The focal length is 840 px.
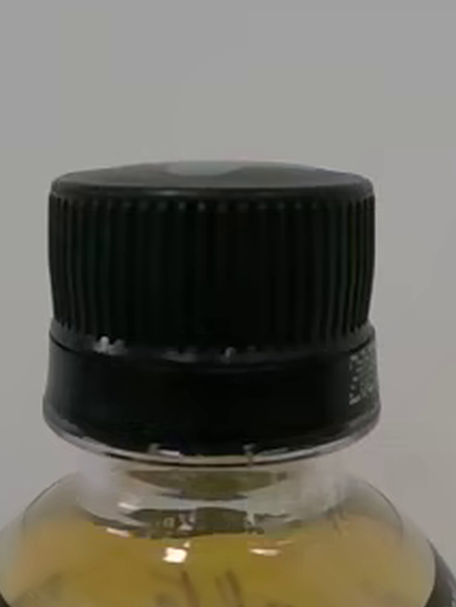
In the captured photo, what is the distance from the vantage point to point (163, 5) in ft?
0.693

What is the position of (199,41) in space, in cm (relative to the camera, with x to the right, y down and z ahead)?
(-0.7, -6.2, 21.0)

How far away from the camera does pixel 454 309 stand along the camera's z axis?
205 mm

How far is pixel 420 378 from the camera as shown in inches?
8.09

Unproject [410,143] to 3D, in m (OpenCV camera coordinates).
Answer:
(0.043, -0.037, 0.208)

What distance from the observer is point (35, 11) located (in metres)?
0.215

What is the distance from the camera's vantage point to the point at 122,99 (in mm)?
212

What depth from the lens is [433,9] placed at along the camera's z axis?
20.7cm

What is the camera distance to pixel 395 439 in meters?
0.207

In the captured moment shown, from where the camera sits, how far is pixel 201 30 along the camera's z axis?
8.28 inches

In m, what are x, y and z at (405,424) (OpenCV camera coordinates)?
(0.044, 0.030, 0.206)

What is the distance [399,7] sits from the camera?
0.679 ft
